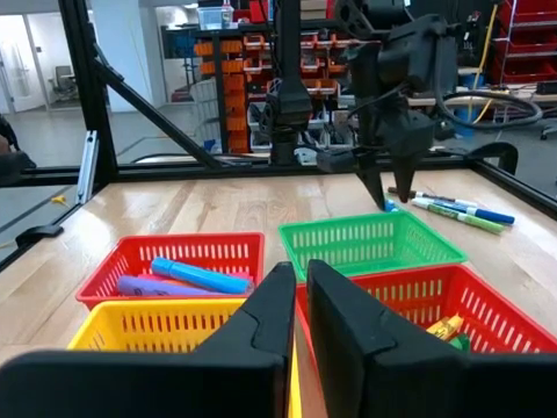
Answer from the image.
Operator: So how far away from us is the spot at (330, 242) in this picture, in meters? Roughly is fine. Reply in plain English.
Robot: The camera sees the spot at (330, 242) at a depth of 0.43m.
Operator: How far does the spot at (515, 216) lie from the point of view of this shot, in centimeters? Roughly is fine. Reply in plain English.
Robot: From where the picture was taken, the spot at (515, 216) is about 54cm away.
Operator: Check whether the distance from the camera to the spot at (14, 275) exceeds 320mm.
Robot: yes
